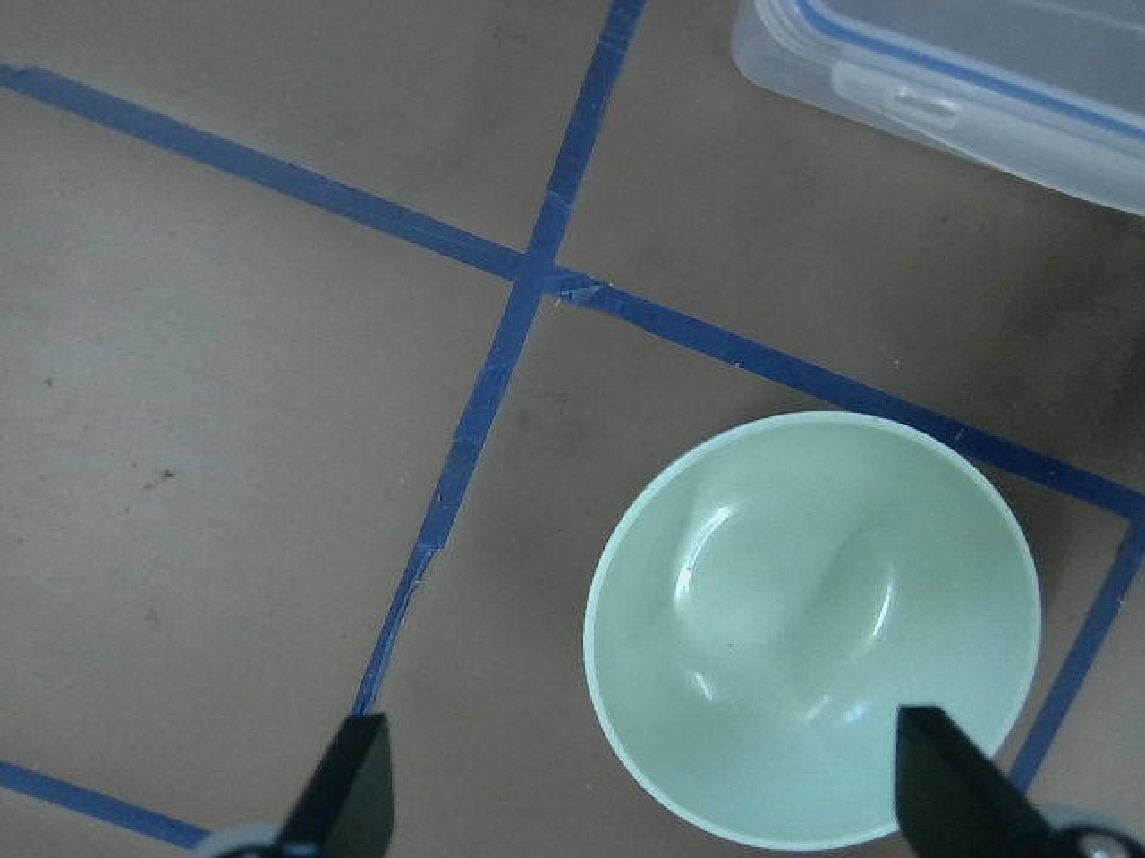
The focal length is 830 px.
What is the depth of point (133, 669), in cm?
30.0
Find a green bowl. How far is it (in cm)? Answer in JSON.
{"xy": [820, 571], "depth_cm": 29.4}
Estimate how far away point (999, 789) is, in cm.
11.5
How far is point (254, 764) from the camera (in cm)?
30.6
